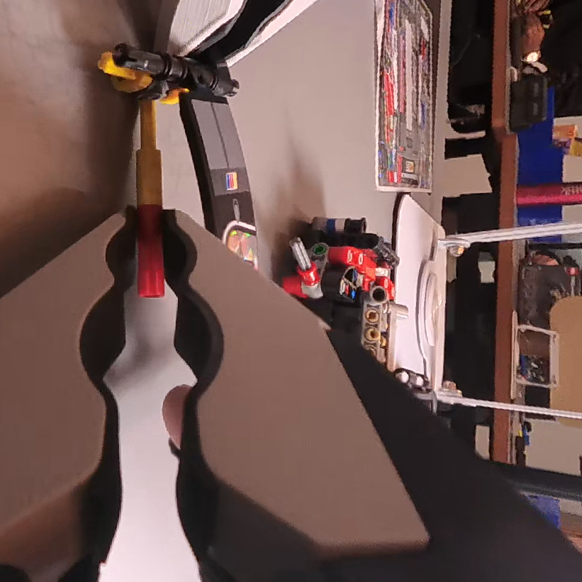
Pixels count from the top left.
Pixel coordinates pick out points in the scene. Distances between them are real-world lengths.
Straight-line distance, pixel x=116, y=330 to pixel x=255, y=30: 103 millimeters.
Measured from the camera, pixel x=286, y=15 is 163 millimeters away.
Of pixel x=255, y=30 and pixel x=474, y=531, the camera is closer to pixel x=474, y=531.
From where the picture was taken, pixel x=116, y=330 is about 101 millimeters away.
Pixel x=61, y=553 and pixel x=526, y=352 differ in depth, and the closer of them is pixel x=61, y=553.
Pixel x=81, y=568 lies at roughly 137 millimeters from the camera.
